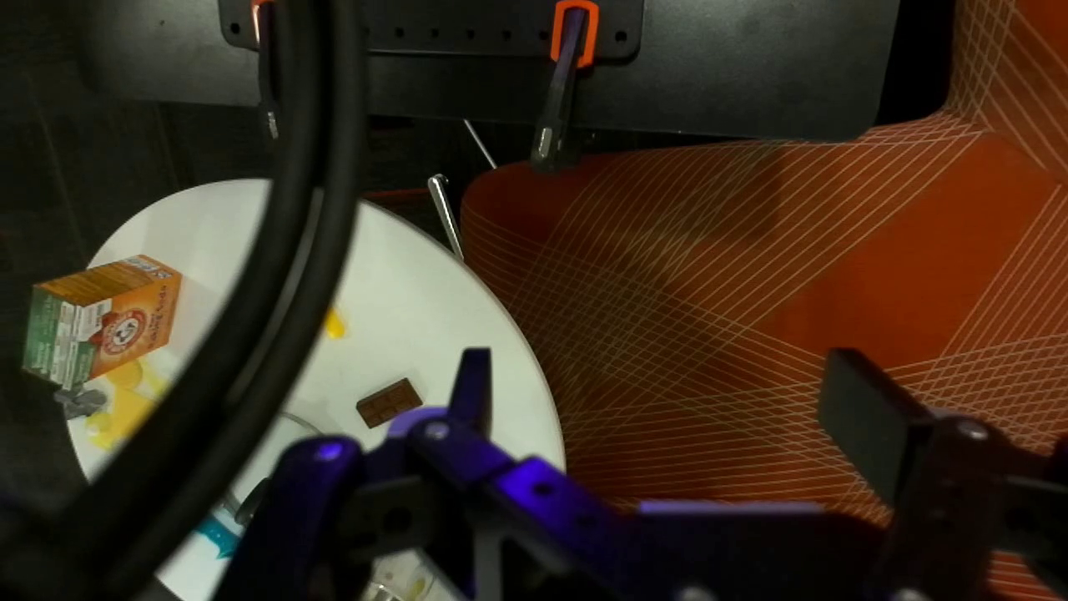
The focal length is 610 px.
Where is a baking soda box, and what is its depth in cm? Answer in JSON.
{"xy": [102, 310], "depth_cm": 55.8}
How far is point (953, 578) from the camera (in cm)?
7.2
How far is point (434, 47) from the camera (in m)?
0.512
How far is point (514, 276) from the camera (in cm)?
90.2
